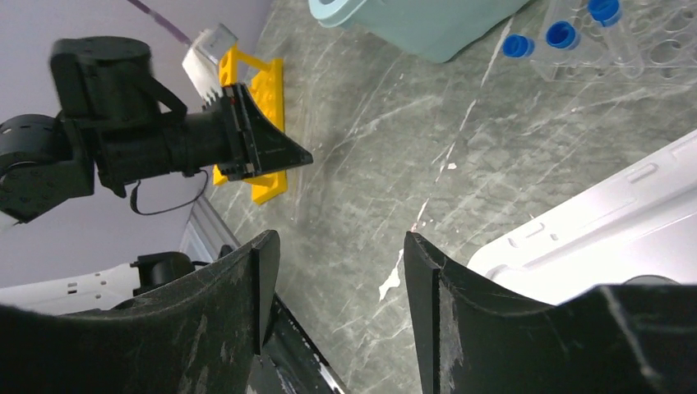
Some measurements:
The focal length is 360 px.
At what distance from the camera does the point at x=233, y=121 appear (cm)?
About 35.3 centimetres.
Is the point at x=186, y=264 located more distant from the camera compared to the point at x=632, y=266?
Yes.
nearer the camera? the point at x=620, y=47 or the point at x=405, y=324
The point at x=620, y=47.
Where along the depth axis is the point at x=362, y=61, counting from the camera (cm)?
About 44.6 centimetres.
Work out how far the point at x=221, y=46 is from the camera's viewpoint. Measure in cm.
About 36.4 centimetres.
how far between the point at x=620, y=47 and the point at x=233, y=121
Measure in cm.
About 31.3 centimetres.
